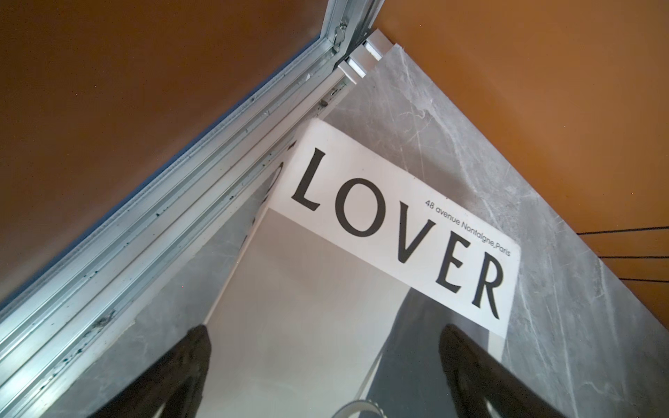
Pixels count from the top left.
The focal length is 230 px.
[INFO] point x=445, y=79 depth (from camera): 24.1 cm
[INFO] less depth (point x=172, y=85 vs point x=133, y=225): Point x=172, y=85
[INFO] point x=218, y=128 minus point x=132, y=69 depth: 9.4 cm
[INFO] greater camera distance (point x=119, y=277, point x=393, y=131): Point x=393, y=131
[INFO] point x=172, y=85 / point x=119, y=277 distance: 12.6 cm
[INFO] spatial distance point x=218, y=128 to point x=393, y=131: 15.6 cm
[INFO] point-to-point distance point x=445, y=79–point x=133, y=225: 30.6 cm
